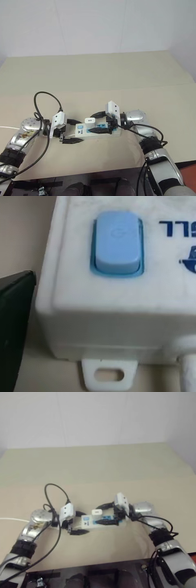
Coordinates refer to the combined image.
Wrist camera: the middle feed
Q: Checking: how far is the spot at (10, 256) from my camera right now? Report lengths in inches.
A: It's roughly 4.6 in from the lens.
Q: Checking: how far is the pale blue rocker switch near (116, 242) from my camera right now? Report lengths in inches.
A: It's roughly 3.0 in from the lens.
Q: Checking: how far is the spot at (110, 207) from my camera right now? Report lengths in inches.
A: It's roughly 3.5 in from the lens.
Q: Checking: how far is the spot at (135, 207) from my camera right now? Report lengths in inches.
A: It's roughly 3.5 in from the lens.
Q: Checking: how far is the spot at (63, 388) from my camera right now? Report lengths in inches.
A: It's roughly 3.7 in from the lens.
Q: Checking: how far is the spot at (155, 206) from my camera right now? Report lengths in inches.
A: It's roughly 3.5 in from the lens.
